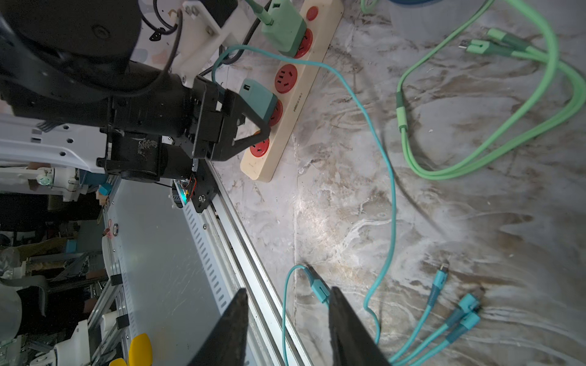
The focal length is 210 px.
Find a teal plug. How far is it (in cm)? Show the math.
Pixel: (257, 95)
Edges: (241, 86), (273, 110)
Apparent span = √((273 − 241)² + (110 − 86)²) = 40 px
Real span ≈ 4.9 cm
Distance = focal length × real span / apparent span = 210 × 4.9 / 40 = 25.7 cm
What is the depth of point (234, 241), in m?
0.35
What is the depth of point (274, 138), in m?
0.28
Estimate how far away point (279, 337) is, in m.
0.28
